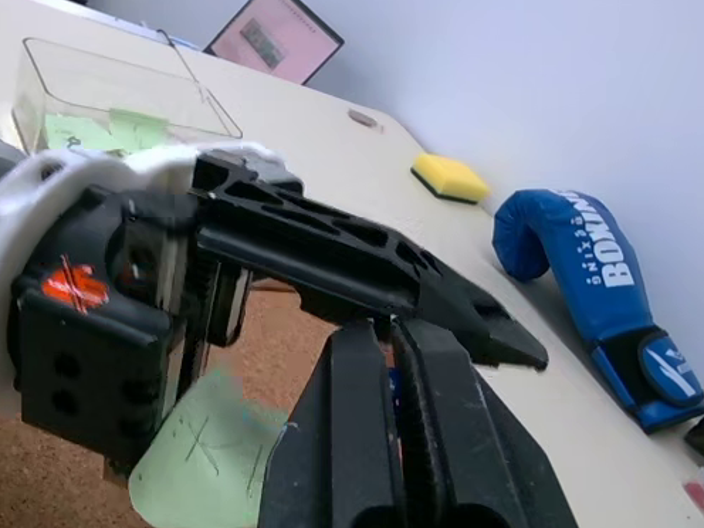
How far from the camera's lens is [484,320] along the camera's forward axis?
122mm

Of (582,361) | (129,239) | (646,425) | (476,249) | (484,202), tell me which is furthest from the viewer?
(484,202)

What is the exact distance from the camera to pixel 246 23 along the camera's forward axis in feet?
3.484

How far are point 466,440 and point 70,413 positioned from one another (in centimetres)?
9.0

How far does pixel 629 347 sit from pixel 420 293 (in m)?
0.476

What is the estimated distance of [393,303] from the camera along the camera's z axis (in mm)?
118

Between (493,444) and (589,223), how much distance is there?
54.5cm

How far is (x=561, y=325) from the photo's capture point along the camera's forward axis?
589 mm

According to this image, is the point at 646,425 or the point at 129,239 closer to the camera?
the point at 129,239

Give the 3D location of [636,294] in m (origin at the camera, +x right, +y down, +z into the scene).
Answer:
(0.278, 0.030, 0.556)

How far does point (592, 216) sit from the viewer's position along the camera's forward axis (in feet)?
1.867

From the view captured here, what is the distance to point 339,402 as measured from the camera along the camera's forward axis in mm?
69

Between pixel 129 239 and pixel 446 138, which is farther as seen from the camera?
pixel 446 138

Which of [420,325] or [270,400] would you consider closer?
[420,325]

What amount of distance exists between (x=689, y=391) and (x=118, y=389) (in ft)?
1.764

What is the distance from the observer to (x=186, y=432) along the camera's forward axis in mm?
135

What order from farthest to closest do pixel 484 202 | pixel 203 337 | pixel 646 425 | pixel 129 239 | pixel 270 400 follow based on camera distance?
pixel 484 202 > pixel 646 425 > pixel 270 400 > pixel 203 337 > pixel 129 239

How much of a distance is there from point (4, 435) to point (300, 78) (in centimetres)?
83.6

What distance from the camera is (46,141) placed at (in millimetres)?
346

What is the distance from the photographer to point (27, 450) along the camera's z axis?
199 millimetres

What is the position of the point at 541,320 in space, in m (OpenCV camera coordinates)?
(0.194, 0.058, 0.578)

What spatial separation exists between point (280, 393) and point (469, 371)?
228 millimetres

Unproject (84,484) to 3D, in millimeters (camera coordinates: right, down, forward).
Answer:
(-100, 82, 200)
